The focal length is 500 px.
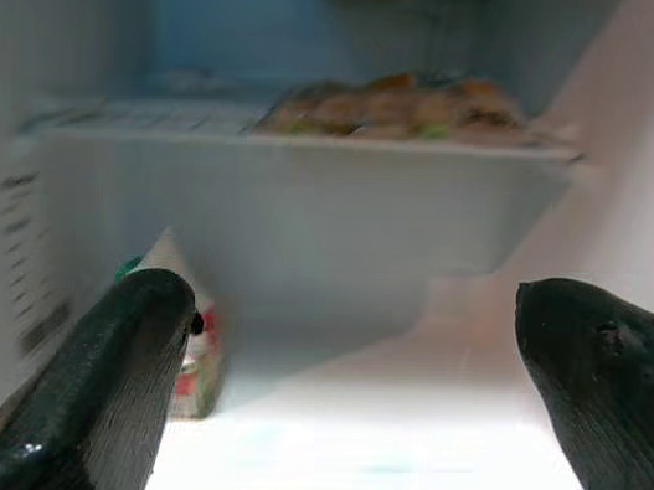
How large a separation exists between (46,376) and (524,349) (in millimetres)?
83

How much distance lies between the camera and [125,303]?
0.253 feet

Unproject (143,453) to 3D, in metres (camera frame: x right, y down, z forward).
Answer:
(-0.028, 0.032, 0.076)

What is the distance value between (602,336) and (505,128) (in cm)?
25.2

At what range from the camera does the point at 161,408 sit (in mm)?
86

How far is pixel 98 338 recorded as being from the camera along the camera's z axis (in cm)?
6.9

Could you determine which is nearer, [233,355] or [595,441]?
[595,441]

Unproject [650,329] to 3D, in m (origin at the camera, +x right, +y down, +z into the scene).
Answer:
(0.046, 0.012, 0.072)

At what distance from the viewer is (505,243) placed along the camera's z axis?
0.381m

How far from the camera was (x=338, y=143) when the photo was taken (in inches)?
11.18

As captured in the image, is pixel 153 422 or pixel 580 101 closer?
pixel 153 422

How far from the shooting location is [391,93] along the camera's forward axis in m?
0.316

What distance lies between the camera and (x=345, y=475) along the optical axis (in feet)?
0.982

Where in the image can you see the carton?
(189, 360)

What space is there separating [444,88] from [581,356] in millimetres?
279

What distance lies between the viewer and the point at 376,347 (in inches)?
16.43

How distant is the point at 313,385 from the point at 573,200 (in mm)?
223

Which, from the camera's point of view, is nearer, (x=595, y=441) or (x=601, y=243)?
(x=595, y=441)
